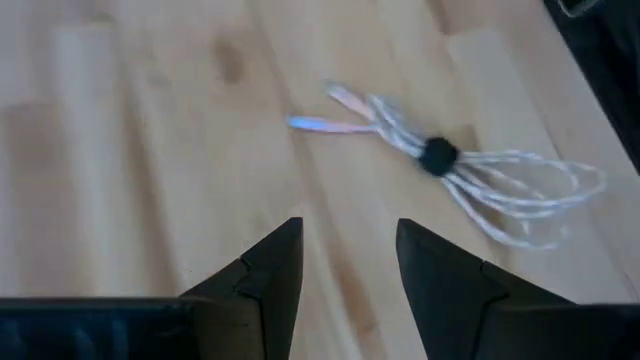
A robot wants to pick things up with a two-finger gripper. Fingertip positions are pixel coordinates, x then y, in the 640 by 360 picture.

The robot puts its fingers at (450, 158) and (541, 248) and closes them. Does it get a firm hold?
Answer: No

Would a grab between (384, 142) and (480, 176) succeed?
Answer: No

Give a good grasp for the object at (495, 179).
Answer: [[411, 182], [450, 135]]

